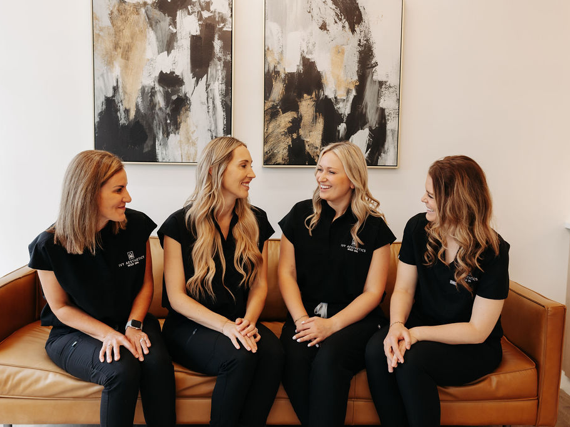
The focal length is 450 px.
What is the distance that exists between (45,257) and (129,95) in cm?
117

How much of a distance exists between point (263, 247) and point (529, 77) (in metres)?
1.95

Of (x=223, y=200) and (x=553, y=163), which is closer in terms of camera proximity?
(x=223, y=200)

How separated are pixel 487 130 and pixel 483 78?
31cm

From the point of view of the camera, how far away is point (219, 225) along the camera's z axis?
2.14 m

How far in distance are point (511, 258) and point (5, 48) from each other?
3.34 meters

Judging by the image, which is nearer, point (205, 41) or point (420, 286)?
point (420, 286)

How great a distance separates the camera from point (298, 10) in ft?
8.61

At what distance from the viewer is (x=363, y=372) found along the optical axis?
1.95 meters

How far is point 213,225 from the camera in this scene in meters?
2.08

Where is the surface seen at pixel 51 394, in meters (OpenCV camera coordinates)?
(-0.97, 0.76, 1.87)

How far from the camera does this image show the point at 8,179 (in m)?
2.73

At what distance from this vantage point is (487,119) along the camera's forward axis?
9.07 feet

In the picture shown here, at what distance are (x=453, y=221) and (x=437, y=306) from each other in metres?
0.40

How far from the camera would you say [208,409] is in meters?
1.91

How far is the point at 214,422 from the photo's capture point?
1795 millimetres

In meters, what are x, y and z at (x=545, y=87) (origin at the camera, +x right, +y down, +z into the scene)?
(1.59, -0.77, 2.75)

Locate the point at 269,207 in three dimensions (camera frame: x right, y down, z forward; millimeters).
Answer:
(-94, -39, 2802)

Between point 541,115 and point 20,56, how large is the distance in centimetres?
316

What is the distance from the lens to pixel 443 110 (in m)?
2.76

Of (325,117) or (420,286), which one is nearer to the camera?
(420,286)
